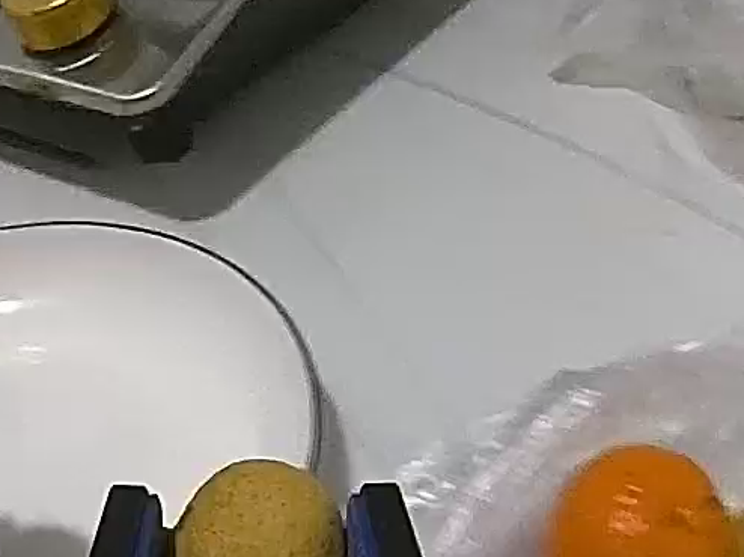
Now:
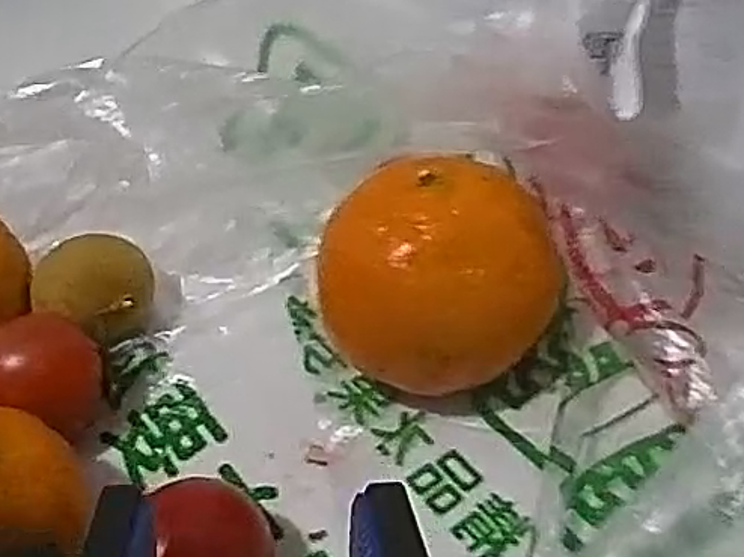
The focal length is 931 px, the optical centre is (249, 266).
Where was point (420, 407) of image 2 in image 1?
out of view
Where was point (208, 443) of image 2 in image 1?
out of view
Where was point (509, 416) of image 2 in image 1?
out of view
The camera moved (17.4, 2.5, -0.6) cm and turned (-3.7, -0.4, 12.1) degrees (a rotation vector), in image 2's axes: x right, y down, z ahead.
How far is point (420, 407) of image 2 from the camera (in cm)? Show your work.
Match in image 1: out of view, so can't triangulate
Depth ≈ 17.3 cm
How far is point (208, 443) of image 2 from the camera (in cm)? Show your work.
Match in image 1: out of view, so can't triangulate
Depth ≈ 18.1 cm
